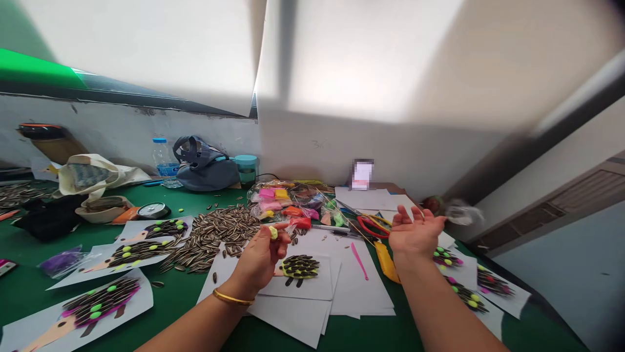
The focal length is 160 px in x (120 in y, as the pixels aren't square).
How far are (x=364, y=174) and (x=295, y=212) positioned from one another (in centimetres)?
35.6

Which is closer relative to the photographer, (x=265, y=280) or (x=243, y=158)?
(x=265, y=280)

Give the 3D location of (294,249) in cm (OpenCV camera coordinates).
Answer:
(-3.0, 23.5, 38.9)

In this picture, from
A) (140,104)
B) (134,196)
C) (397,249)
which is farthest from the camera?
(134,196)

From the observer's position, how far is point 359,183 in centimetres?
63.2

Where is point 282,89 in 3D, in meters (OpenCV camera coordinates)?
(-0.070, -0.344, 0.454)

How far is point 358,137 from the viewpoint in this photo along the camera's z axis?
0.56m

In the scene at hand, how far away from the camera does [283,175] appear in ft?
2.26

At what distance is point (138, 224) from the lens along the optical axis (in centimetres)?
39.5

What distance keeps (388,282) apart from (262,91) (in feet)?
2.34

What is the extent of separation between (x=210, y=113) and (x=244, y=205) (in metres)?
0.41

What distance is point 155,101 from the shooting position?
46.9 centimetres

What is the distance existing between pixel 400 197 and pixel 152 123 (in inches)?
37.09

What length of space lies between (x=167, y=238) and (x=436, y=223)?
0.60 metres

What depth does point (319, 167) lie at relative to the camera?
2.201ft

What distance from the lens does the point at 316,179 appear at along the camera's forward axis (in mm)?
711

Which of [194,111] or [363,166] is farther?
[363,166]

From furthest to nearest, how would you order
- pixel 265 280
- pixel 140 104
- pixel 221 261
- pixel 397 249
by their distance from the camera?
pixel 140 104, pixel 221 261, pixel 397 249, pixel 265 280

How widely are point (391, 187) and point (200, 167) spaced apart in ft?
2.50

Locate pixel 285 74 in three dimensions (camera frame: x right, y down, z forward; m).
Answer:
(-0.056, -0.382, 0.428)

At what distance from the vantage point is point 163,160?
53.1 centimetres

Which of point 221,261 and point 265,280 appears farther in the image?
point 221,261

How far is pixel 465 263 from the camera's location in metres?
0.38
